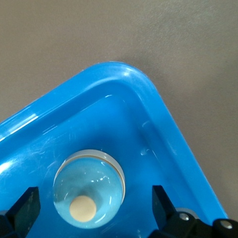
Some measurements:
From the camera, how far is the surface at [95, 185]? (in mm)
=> Approximately 144 mm.
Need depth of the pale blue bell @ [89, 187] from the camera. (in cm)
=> Approximately 14.3 cm.
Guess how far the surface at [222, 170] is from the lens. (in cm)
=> Approximately 18.2 cm.
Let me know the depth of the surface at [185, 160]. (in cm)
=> Approximately 14.8 cm.
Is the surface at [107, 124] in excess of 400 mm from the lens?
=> No.
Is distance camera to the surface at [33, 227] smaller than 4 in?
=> No.
